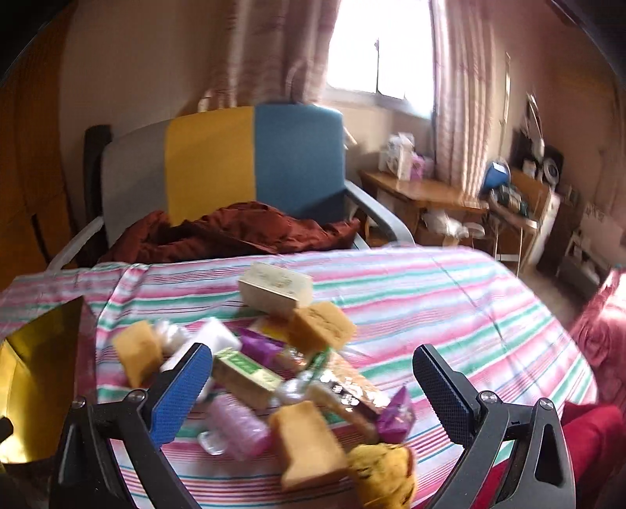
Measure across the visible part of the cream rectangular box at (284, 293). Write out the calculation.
True size ≈ 11.2 cm
Opposite edges: (238, 281), (312, 300)
Apparent size = sqrt((312 - 238)^2 + (300 - 281)^2) = 76 px
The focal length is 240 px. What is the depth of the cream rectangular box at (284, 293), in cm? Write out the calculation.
Depth = focal length * true size / apparent size = 240 * 11.2 / 76 = 35.4 cm
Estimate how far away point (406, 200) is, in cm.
85.7
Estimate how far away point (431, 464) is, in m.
0.167
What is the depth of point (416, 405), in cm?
23.3
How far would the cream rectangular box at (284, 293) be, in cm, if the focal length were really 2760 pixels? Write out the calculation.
Depth = focal length * true size / apparent size = 2760 * 11.2 / 76 = 406.7 cm
